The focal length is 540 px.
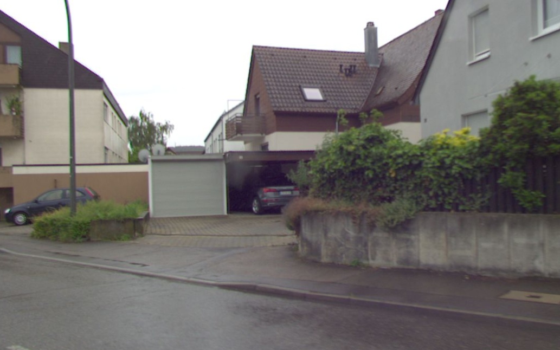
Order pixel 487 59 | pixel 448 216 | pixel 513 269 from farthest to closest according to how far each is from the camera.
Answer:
pixel 487 59 > pixel 448 216 > pixel 513 269

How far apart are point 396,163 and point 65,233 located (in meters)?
10.7

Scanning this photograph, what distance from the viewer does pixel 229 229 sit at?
51.7 feet

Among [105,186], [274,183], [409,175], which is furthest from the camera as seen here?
[105,186]

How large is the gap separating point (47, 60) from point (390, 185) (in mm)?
27260

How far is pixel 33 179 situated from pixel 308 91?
1426 cm

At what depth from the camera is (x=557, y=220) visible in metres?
7.22

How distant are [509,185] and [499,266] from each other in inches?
46.2

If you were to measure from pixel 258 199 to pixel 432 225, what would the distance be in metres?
13.6

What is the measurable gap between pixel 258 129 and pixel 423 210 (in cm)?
2001

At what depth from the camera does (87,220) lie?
1575cm

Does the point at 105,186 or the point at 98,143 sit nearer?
the point at 105,186

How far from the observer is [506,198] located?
7.77 m

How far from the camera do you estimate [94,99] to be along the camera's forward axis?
31.7 metres

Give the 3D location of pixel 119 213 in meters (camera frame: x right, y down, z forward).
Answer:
(-4.64, 1.08, 16.10)

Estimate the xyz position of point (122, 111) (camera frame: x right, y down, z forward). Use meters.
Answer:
(-12.66, -4.99, 44.80)

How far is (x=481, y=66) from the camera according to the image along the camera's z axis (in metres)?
14.0

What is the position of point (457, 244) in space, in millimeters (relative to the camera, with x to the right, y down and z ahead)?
(2762, 1037, 8179)

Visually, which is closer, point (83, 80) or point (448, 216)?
point (448, 216)

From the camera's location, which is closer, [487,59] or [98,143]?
[487,59]

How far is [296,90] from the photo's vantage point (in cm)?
2750

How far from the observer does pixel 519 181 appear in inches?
299

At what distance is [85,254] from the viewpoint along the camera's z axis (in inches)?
508
